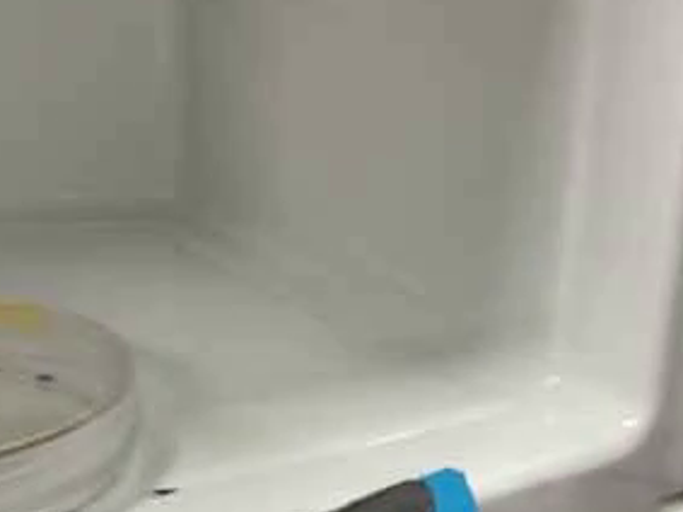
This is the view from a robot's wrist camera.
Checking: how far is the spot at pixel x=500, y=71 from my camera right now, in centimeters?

Approximately 27.8 centimeters.

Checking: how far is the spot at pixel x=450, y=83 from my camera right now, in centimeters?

Approximately 29.5 centimeters.

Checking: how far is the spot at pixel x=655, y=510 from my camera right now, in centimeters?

Approximately 25.2 centimeters.

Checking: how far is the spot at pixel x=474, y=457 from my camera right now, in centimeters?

Approximately 23.5 centimeters.

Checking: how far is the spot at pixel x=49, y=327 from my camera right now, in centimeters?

Approximately 27.8 centimeters.

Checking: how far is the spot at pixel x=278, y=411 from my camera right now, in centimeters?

Approximately 26.2 centimeters.

